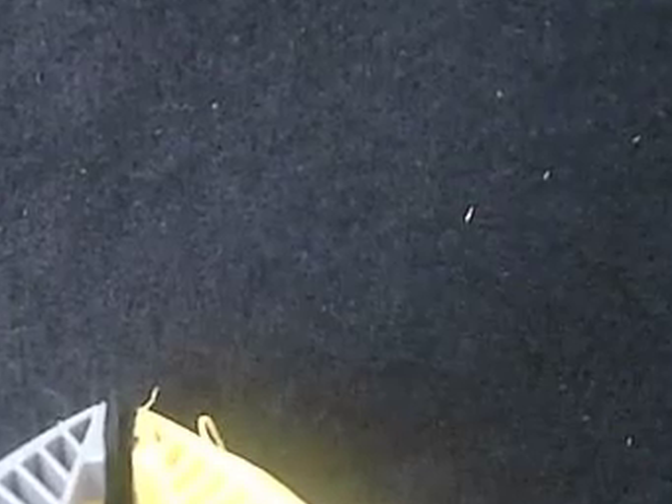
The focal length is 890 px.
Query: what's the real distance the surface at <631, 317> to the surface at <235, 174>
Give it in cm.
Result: 6.5 cm
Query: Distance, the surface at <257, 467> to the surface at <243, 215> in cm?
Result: 4.0 cm
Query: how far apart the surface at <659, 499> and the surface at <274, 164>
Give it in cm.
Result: 7.8 cm
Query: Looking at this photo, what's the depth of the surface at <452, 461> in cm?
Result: 14.1 cm
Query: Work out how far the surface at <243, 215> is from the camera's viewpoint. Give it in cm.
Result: 14.3 cm
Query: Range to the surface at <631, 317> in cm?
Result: 14.7 cm
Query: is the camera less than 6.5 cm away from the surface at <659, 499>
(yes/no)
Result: No
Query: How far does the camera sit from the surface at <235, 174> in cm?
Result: 14.4 cm
